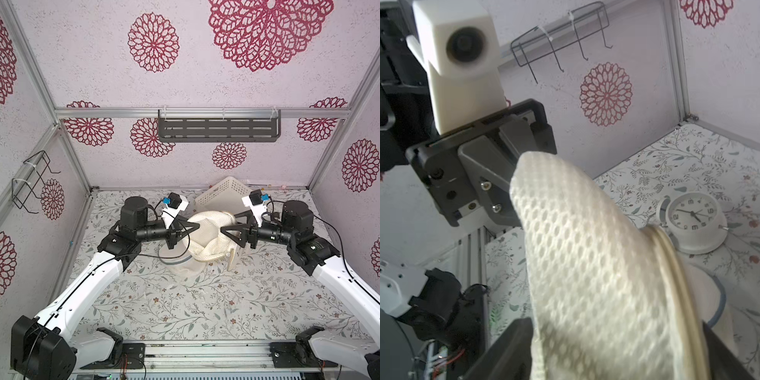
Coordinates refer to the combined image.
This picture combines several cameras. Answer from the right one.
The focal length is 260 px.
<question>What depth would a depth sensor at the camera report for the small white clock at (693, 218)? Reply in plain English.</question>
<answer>The small white clock at (693, 218) sits about 490 mm away.</answer>
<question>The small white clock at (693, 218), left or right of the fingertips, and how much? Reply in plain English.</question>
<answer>Something like 160 mm right.</answer>
